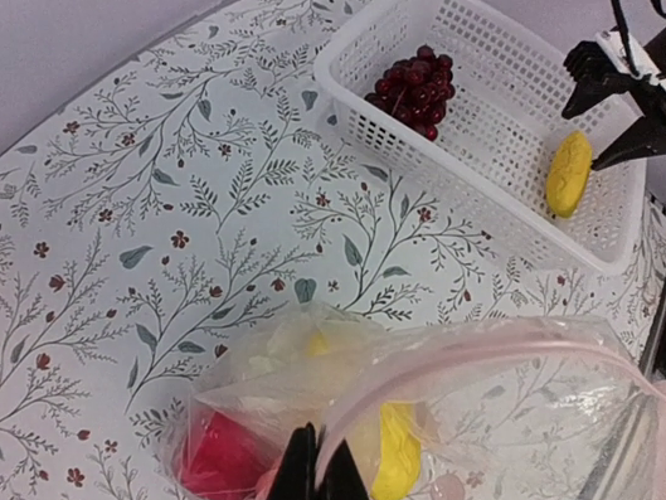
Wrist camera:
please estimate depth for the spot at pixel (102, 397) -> 12.4 inches
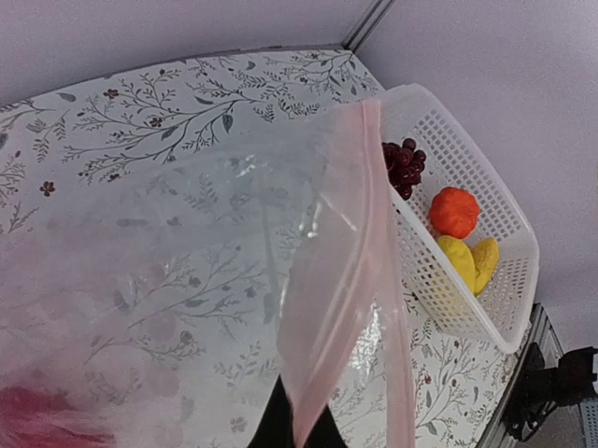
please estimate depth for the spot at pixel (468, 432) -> 13.4 inches
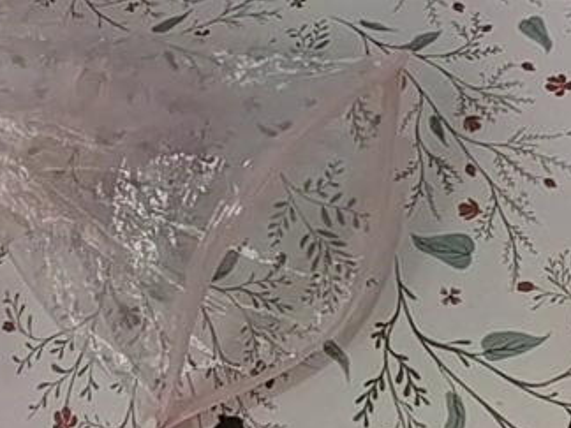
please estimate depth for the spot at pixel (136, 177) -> 15.0 inches
